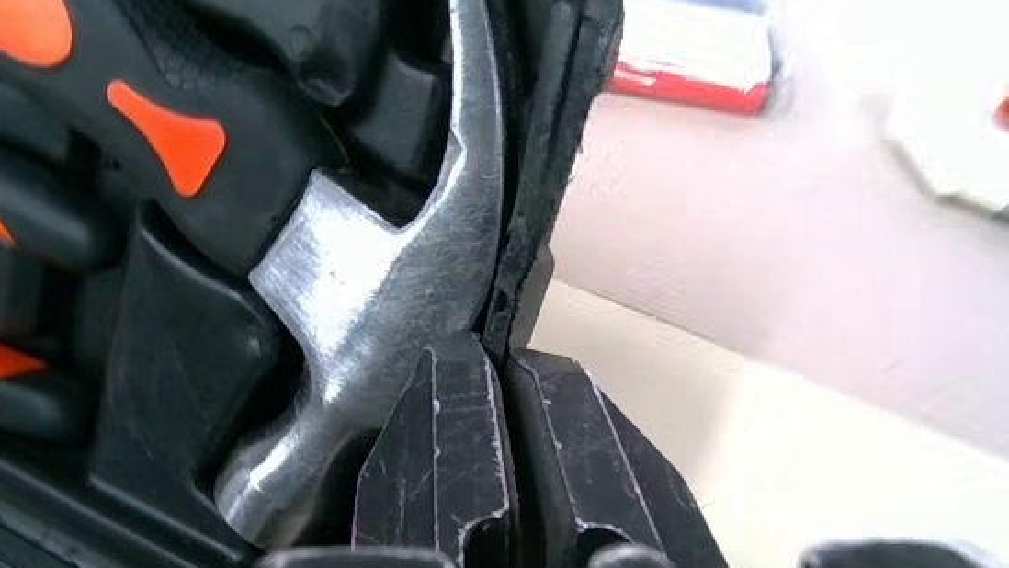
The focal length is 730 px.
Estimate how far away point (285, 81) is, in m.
0.101
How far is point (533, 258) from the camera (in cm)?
10.6
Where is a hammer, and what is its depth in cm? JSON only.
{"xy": [377, 291], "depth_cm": 10.5}
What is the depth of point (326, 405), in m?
0.115
